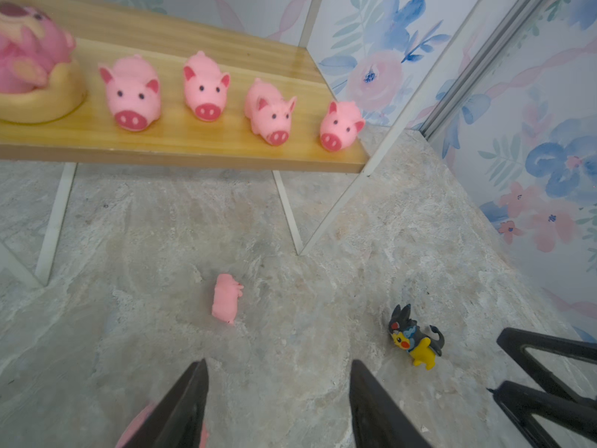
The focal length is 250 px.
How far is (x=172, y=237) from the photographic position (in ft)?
0.965

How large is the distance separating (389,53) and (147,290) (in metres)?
0.612

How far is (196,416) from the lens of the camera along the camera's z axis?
0.077 m

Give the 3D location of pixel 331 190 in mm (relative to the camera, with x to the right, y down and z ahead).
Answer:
(55, -54, 448)

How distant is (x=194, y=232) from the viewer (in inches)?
12.11

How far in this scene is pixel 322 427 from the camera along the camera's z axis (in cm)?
24.5

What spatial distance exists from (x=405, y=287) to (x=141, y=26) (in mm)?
429

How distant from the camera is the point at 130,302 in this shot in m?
0.240

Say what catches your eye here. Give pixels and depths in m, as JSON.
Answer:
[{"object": "pig", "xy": [227, 298], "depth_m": 0.251}]

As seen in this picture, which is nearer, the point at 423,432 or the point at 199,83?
the point at 199,83

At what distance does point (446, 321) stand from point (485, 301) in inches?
4.10

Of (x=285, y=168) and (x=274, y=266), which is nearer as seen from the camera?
(x=285, y=168)

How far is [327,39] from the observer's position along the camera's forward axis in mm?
486

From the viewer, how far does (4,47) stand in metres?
0.115

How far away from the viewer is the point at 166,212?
0.309m

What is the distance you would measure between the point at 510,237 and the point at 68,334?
0.789 metres

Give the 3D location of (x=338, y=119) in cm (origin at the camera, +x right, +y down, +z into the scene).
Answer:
(3.1, -7.8, 20.5)

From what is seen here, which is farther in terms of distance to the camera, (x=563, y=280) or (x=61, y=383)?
(x=563, y=280)
